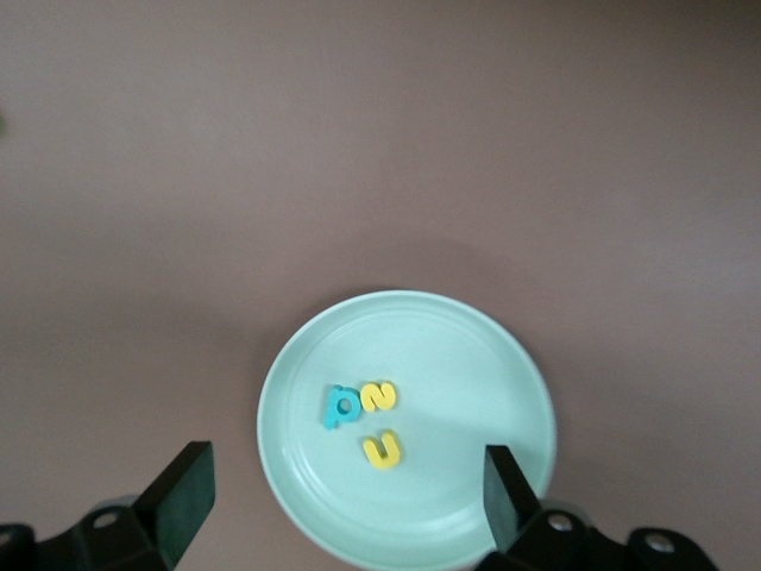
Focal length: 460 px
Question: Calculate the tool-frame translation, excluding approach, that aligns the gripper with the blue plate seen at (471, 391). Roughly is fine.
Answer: right by 7 centimeters, down by 3 centimeters

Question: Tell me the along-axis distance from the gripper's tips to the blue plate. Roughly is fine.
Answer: approx. 16 centimeters

